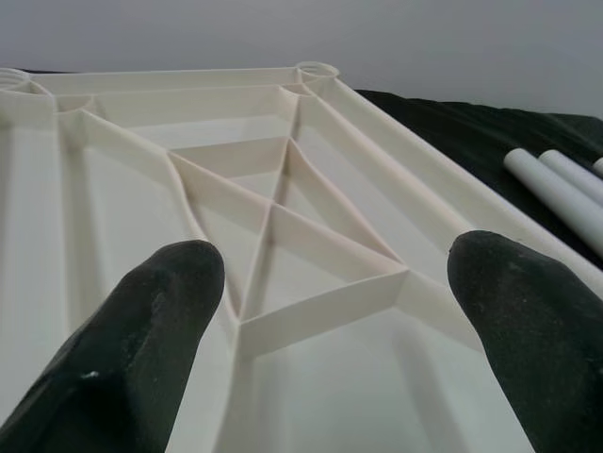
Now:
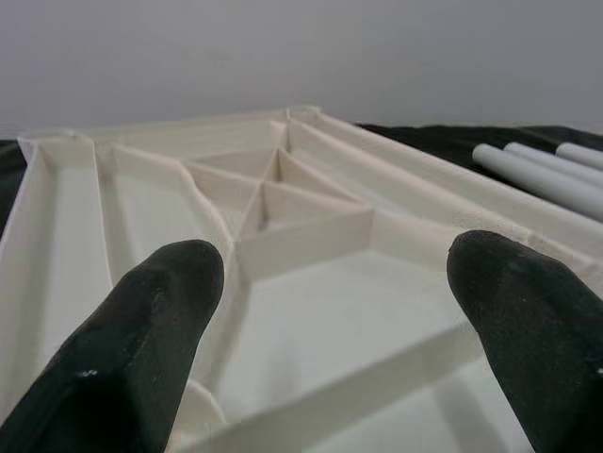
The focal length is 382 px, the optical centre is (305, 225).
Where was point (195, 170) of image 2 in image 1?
[185, 167]
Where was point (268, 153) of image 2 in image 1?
[277, 146]
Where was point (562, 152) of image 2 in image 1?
[601, 169]
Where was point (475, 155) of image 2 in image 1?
[508, 162]
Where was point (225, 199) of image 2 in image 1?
[223, 217]
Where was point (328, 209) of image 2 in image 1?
[349, 253]
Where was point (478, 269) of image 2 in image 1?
on the gripper
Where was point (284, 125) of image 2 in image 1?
[295, 97]
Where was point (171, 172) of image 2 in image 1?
[156, 164]
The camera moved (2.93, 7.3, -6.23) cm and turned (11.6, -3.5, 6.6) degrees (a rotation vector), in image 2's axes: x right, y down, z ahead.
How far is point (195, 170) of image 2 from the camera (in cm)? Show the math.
In image 1: (185, 167)
Lens distortion: small
Without the rotation = (185, 167) rotated by (-11.6, 3.5, -6.6) degrees = (210, 257)
Disparity in y = 257 − 170 = 87 px
Pixels from centre = 257 − 225 = 32 px
Depth = (focal length × move down − pixels from centre × move ahead) / disparity = (382 × 7.3 − 32 × (-6.23)) / 87 = (2788.6 − (-199.36)) / 87 = 2987.96 / 87 = 34.3 cm
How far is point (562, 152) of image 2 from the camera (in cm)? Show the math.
In image 1: (601, 169)
Lens distortion: small
Without the rotation = (601, 169) rotated by (-11.6, 3.5, -6.6) degrees = (630, 210)
Disparity in x = 630 − 562 = 68 px
Pixels from centre = 630 − 305 = 325 px
Depth = (focal length × move right − pixels from centre × move ahead) / disparity = (382 × 2.93 − 325 × (-6.23)) / 68 = (1119.26 − (-2024.75)) / 68 = 3144.01 / 68 = 46.2 cm
